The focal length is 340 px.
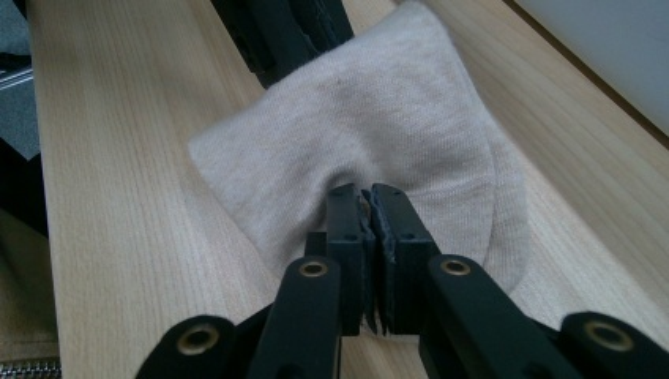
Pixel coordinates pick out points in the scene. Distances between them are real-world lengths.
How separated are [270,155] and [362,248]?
37mm

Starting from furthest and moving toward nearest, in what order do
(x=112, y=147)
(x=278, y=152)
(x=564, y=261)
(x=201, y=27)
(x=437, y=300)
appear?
(x=201, y=27) > (x=112, y=147) > (x=564, y=261) > (x=278, y=152) > (x=437, y=300)

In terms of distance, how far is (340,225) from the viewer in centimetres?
7.1

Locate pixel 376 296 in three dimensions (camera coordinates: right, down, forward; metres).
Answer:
(0.009, 0.022, 0.072)

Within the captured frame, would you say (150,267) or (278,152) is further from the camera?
(150,267)

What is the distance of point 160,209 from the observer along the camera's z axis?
5.16 inches

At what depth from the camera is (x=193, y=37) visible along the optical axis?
6.70 inches

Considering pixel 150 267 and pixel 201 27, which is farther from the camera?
pixel 201 27

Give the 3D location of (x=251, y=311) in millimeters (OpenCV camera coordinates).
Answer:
(-27, 40, 112)

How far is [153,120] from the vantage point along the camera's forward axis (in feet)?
0.491

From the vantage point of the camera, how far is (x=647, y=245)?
0.111 metres

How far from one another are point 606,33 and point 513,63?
32 millimetres

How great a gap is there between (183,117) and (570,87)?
0.535 ft

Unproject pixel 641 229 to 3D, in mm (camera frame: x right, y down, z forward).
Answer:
(103, 14, 114)

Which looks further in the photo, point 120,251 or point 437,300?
point 120,251

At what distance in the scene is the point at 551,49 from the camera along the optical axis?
0.487 feet

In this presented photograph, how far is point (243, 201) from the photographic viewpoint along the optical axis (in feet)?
0.299

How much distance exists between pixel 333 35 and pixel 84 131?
4.75 inches

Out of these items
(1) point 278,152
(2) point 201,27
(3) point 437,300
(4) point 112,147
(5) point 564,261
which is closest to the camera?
(3) point 437,300

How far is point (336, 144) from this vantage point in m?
0.089

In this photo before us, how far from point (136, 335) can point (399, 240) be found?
0.326 ft

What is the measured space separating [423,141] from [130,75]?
14.7 cm

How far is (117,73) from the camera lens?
6.44 inches
